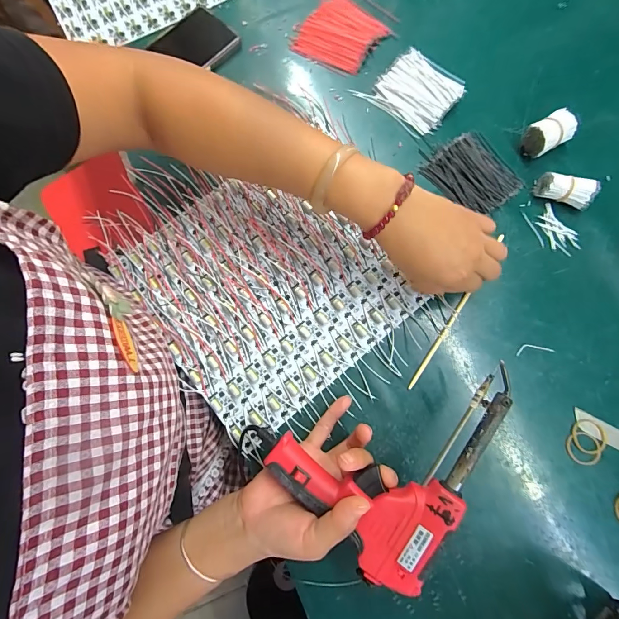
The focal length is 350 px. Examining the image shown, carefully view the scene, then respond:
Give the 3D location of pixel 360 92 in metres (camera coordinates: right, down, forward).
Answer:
(0.061, -0.258, 0.421)

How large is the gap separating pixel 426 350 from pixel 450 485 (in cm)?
12.4

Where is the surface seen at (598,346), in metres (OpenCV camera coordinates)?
(0.287, 0.037, 0.351)

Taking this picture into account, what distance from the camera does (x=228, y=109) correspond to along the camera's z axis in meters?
0.274

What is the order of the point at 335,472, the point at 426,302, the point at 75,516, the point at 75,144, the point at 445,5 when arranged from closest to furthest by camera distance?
the point at 75,516 → the point at 75,144 → the point at 335,472 → the point at 426,302 → the point at 445,5

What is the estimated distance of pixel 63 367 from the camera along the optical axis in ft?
0.658

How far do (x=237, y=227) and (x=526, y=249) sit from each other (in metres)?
0.311

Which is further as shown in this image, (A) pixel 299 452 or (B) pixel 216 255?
(B) pixel 216 255

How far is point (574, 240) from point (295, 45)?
39.7 centimetres

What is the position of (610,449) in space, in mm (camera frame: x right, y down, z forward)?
(284, 131, 333)

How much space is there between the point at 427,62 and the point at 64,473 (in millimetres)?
517

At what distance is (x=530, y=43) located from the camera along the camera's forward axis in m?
0.427

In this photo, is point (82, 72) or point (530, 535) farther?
point (530, 535)

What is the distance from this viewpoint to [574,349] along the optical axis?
0.351 m

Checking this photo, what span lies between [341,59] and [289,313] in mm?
318

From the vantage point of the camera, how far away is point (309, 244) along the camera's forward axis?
1.248 feet

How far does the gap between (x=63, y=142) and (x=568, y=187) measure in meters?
0.456

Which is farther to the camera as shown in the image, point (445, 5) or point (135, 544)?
point (445, 5)

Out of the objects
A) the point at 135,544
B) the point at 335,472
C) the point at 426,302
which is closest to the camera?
the point at 135,544

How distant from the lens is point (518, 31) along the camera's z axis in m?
0.431

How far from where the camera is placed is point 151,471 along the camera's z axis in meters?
0.244

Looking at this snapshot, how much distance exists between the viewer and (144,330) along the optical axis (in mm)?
303

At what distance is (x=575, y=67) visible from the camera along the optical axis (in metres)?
0.412
